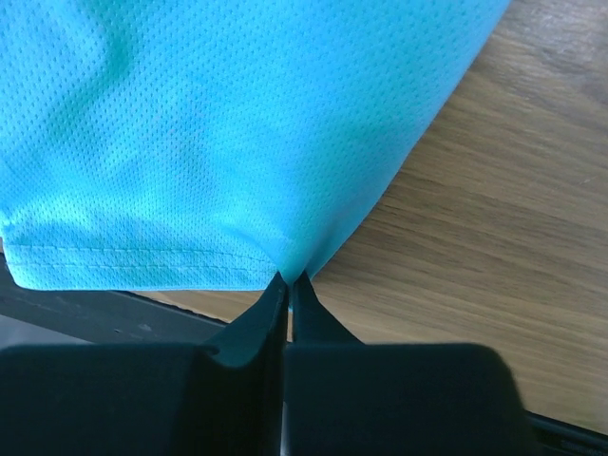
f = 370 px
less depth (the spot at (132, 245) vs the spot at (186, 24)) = spot at (186, 24)
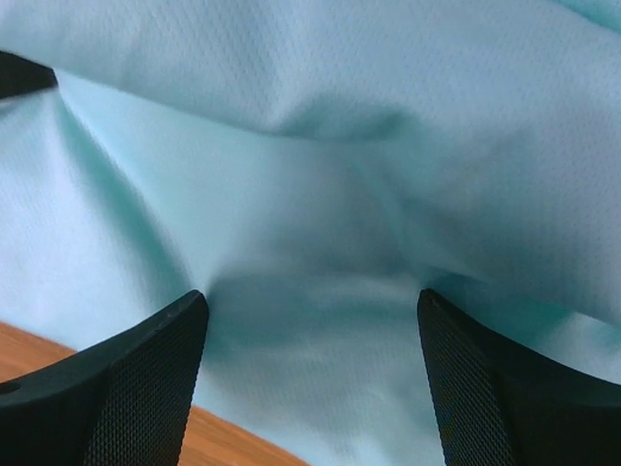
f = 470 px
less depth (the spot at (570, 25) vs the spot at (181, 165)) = spot at (570, 25)
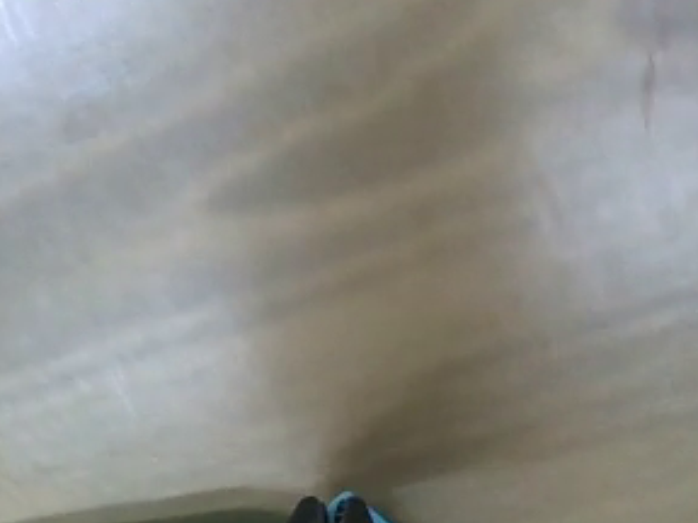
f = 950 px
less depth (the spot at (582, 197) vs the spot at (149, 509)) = spot at (582, 197)
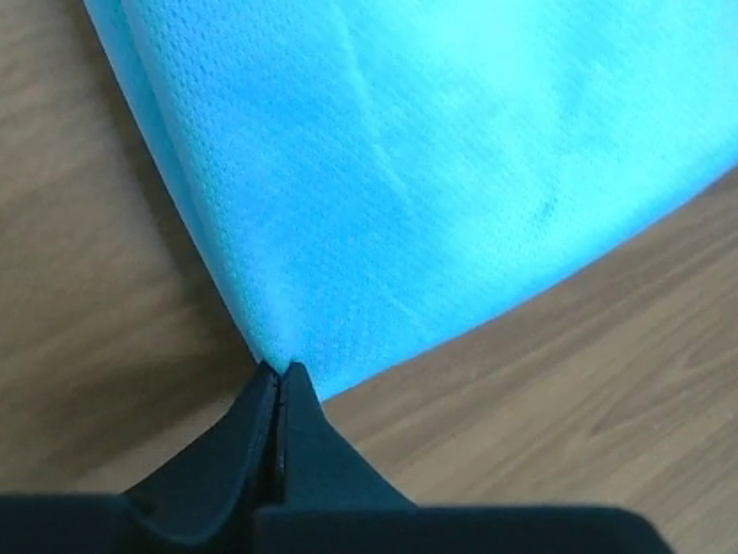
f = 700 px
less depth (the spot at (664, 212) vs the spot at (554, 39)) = spot at (554, 39)
